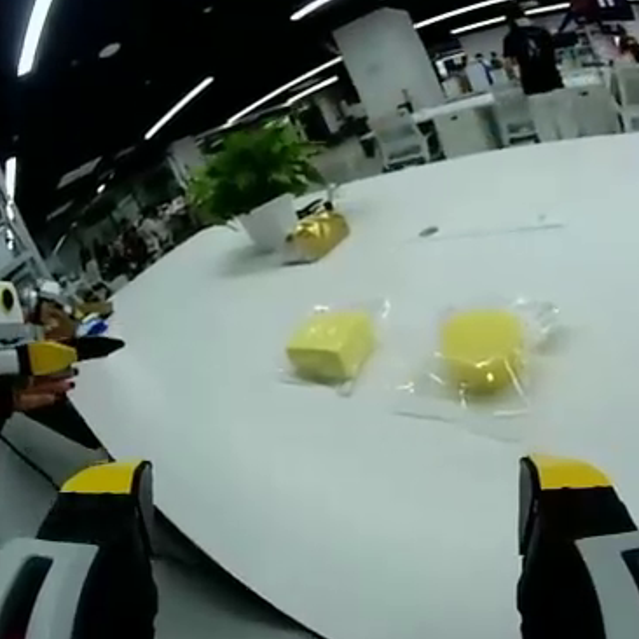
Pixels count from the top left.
Considering the location of the small packet @ (334, 343), what displacement along the camera's left/right, up/down and forward/back would the potted green plant @ (248, 182) need to reach it?
8.1 inches to the right, 13.1 inches down, 17.5 inches back
Does the small packet come in narrower than 2 inches? Reply YES or NO.
NO
